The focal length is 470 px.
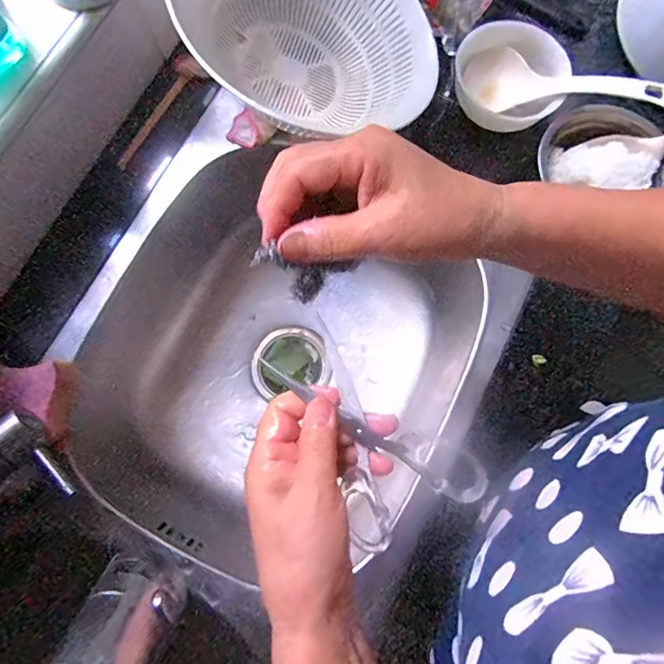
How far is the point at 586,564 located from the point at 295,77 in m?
0.501

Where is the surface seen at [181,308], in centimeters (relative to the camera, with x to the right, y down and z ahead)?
(-19.0, -3.0, 59.2)

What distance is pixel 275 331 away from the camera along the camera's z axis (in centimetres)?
65.1

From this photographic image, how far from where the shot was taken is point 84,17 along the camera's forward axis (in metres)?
0.415

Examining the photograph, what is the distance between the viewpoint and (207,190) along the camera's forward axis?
1.819ft

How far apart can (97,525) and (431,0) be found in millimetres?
625

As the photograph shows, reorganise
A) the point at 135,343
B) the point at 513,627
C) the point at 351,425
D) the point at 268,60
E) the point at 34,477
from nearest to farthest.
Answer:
the point at 513,627 < the point at 351,425 < the point at 34,477 < the point at 268,60 < the point at 135,343

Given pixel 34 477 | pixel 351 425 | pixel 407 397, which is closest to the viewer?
pixel 351 425

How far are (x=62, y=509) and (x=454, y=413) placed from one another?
0.353 metres

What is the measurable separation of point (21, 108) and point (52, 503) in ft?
1.160

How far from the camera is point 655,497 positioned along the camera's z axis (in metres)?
0.230

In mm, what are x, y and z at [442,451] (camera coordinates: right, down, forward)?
(103, 110, 442)

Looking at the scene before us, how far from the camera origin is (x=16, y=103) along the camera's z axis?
0.417 metres

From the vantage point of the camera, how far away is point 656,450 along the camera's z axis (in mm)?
241

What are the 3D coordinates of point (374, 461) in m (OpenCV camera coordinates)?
(0.027, 0.081, 0.299)

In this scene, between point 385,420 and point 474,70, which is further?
point 474,70

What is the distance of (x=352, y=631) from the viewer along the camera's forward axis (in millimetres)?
275

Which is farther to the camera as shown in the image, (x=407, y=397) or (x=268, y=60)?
(x=407, y=397)

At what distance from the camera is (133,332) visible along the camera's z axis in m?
0.554

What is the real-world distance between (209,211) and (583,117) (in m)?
0.431

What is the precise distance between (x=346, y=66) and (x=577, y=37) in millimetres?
294

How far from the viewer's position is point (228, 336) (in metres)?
0.630

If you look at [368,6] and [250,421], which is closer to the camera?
[368,6]
